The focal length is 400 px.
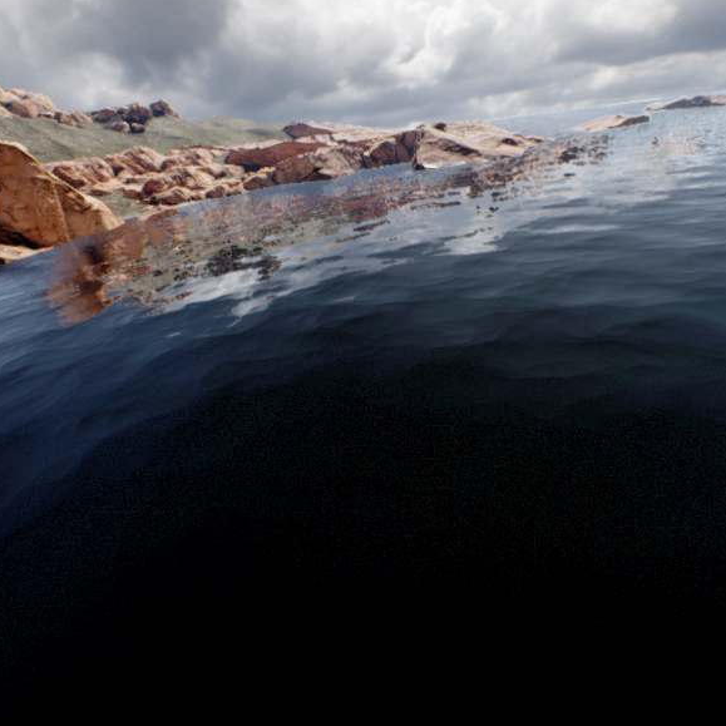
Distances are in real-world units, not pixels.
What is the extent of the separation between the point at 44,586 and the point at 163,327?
24660 millimetres

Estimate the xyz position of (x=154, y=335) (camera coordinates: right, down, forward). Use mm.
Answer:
(-18088, -2421, 35369)

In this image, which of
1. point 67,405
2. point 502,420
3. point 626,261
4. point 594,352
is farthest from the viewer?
point 626,261

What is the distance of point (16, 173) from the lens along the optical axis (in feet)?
260

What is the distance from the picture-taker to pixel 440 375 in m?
23.9

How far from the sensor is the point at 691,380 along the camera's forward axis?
20288mm

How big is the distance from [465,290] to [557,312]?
326 inches

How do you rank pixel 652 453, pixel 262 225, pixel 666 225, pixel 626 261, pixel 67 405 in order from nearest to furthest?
pixel 652 453 < pixel 67 405 < pixel 626 261 < pixel 666 225 < pixel 262 225

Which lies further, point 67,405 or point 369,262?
point 369,262

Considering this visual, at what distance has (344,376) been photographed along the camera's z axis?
996 inches

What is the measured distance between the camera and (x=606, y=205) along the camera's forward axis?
52953 mm

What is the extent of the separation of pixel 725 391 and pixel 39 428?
38.1 metres

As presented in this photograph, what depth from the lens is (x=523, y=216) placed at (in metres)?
53.6

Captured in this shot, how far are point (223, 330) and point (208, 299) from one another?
373 inches

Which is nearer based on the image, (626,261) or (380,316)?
(380,316)

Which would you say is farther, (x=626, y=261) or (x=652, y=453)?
(x=626, y=261)

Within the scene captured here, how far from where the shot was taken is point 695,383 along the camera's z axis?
20086 millimetres

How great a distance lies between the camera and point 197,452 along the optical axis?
830 inches

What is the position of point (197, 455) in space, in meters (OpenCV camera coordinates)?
(-8.44, 4.72, 20.81)

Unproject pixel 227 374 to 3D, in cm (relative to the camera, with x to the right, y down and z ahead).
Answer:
(-921, 75, 2762)

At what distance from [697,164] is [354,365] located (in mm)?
80380

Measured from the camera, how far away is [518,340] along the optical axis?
85.6 ft

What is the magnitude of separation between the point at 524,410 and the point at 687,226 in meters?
37.3
